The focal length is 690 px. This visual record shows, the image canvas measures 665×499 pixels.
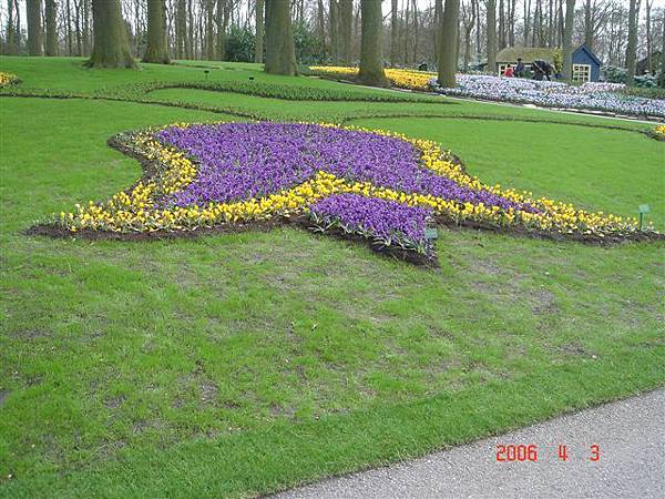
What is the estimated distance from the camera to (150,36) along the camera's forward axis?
24906 millimetres

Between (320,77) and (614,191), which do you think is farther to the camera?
(320,77)

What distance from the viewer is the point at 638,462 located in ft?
12.0

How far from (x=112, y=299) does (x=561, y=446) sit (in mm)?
3205

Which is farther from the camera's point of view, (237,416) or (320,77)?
(320,77)

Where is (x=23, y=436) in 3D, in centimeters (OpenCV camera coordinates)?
(-157, 95, 350)

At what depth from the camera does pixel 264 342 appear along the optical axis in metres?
4.67

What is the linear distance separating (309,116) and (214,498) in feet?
37.6

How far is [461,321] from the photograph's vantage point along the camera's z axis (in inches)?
208

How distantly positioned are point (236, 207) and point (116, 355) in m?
2.95

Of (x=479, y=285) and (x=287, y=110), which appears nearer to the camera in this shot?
(x=479, y=285)

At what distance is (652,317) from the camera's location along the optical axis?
226 inches

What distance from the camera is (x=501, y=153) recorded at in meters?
11.9

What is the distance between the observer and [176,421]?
3721mm

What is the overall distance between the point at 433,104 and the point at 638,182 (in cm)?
893

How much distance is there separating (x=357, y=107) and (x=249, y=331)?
41.8 feet

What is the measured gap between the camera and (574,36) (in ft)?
219

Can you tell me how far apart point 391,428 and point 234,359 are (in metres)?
1.16

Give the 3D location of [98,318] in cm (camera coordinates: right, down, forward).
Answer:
(-161, 48, 475)

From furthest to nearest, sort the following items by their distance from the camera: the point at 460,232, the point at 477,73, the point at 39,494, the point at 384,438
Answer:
the point at 477,73 > the point at 460,232 > the point at 384,438 > the point at 39,494

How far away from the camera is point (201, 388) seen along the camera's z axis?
13.3 ft

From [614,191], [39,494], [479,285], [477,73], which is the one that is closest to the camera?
[39,494]

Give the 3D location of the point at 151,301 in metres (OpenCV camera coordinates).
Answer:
(-1.33, 0.38, 5.08)
